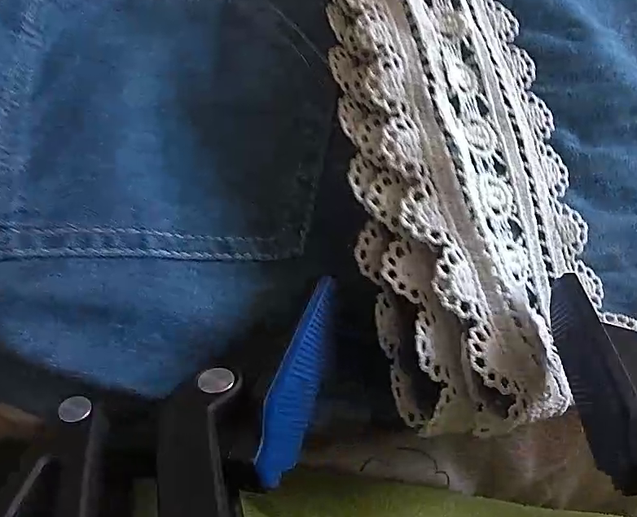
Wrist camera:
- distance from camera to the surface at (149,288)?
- That's 0.119m.
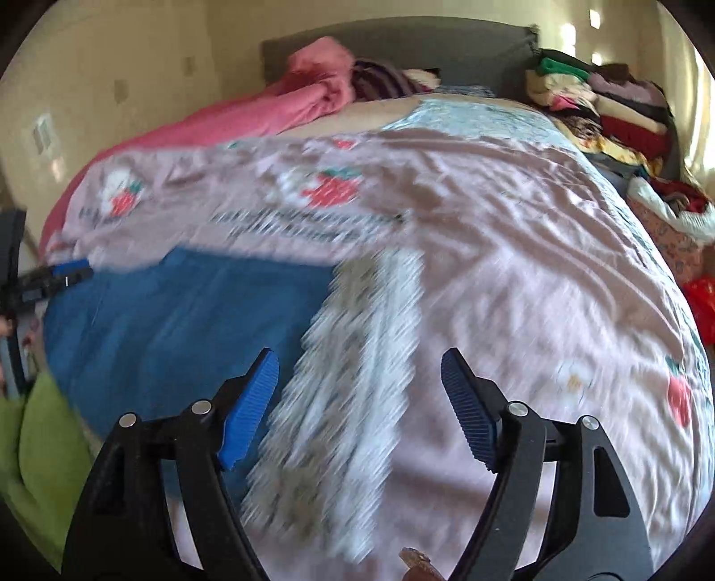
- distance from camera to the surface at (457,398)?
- That's 0.092m.
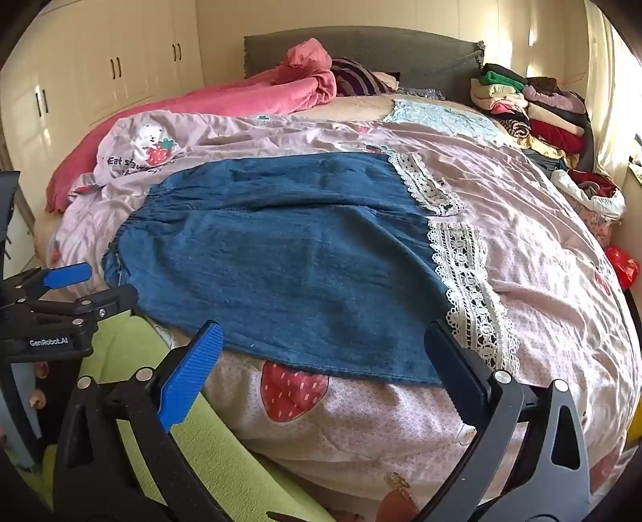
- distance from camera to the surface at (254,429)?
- That's 0.170m.
